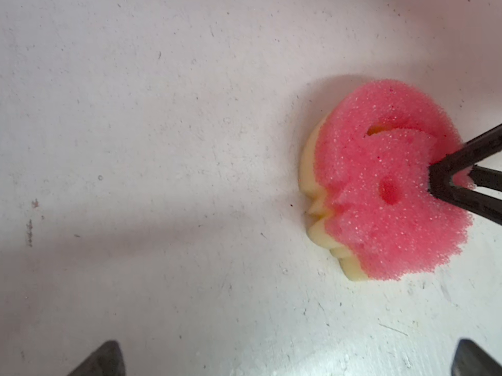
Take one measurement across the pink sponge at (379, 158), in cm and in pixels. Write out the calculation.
Real size: about 10.3 cm
Opposite edges: (371, 82), (393, 278)
Size in pixels = sqrt((393 - 371)^2 + (278 - 82)^2) = 197 px
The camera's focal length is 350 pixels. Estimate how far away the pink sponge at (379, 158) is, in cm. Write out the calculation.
Depth = focal length * real size / size in pixels = 350 * 10.3 / 197 = 18.3 cm
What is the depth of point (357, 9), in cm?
25.8
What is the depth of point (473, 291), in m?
0.232
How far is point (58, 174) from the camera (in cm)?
15.0
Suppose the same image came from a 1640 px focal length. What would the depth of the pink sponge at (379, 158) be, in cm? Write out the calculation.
Depth = focal length * real size / size in pixels = 1640 * 10.3 / 197 = 85.7 cm
